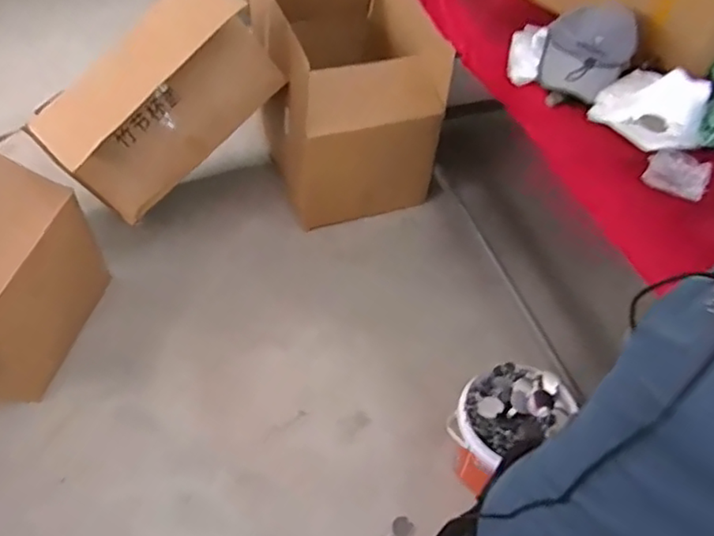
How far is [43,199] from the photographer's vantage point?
140.0 cm

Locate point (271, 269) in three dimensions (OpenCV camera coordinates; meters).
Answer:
(-0.259, 0.005, 1.767)

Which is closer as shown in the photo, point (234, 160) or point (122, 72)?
point (122, 72)

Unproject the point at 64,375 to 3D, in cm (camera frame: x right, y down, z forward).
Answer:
(-79.0, 29.1, 155.6)

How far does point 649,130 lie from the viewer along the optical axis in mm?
1158

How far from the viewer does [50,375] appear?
1.546 metres

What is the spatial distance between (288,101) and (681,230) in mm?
1037

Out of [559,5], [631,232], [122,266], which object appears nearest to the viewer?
[631,232]

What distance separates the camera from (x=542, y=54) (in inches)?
51.44

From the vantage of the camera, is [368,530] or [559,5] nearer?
[368,530]

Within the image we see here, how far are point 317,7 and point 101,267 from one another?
3.645 ft

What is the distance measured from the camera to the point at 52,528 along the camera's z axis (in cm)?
140.2

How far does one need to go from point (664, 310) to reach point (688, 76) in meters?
0.862

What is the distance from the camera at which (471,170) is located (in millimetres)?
1919

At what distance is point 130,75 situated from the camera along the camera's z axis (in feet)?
4.648

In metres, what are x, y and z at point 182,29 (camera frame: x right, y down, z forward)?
(-0.412, -0.557, 1.403)

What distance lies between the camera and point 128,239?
5.724ft

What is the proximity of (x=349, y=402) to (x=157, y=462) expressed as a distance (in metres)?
0.520

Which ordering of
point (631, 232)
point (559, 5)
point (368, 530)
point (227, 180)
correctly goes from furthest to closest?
point (227, 180)
point (559, 5)
point (368, 530)
point (631, 232)

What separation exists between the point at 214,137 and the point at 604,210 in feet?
3.460

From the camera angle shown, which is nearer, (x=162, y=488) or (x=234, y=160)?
(x=162, y=488)

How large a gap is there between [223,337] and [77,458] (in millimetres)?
481

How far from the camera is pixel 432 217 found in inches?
75.71
